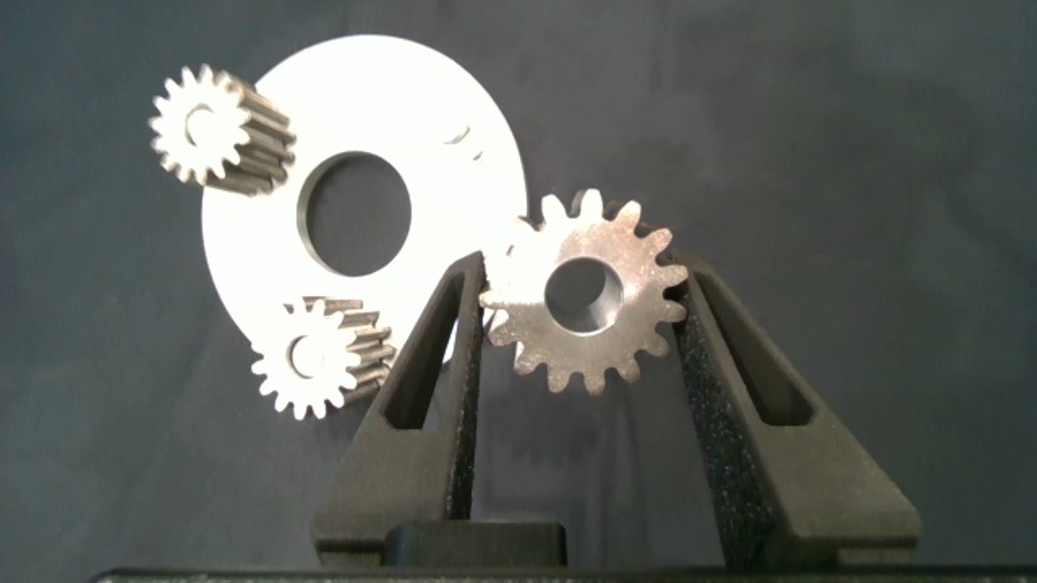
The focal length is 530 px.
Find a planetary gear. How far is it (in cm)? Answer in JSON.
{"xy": [321, 348], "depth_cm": 18.3}
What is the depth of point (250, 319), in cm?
21.1
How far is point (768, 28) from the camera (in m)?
0.19
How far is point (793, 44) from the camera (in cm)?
18.4
